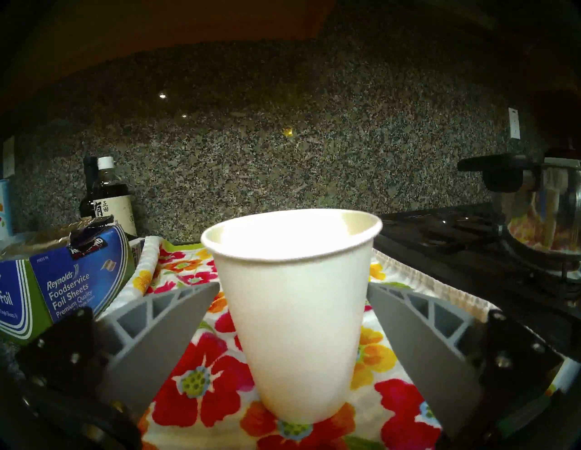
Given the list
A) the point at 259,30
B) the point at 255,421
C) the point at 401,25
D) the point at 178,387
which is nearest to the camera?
the point at 255,421

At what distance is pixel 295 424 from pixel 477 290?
0.673 feet

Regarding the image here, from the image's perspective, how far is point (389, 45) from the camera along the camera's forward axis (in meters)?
0.489

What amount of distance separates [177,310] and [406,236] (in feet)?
1.250

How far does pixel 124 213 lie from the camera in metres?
0.377

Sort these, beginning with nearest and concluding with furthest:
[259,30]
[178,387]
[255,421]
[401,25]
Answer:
[255,421] < [178,387] < [259,30] < [401,25]

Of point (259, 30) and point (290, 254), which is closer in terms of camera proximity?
point (290, 254)

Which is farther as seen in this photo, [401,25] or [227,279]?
[401,25]

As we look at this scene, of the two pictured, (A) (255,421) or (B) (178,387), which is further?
(B) (178,387)

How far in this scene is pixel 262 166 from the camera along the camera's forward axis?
50.2 centimetres

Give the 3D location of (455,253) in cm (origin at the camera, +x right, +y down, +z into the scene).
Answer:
(22.7, 3.7, 27.9)

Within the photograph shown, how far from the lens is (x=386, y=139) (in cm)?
54.0

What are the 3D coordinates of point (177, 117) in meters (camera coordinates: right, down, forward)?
(-0.246, -0.238, 0.447)

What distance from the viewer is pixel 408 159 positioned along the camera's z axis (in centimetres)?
56.2

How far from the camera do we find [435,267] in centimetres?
25.2

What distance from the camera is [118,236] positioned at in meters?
0.249

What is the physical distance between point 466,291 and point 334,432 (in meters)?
0.187

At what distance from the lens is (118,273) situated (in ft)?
0.780

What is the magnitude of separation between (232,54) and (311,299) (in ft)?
1.849

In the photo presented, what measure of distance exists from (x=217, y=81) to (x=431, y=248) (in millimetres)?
523

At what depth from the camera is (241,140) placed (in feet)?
1.580

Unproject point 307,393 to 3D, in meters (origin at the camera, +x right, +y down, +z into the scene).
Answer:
(0.008, 0.078, 0.095)

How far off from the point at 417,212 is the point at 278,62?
475 millimetres
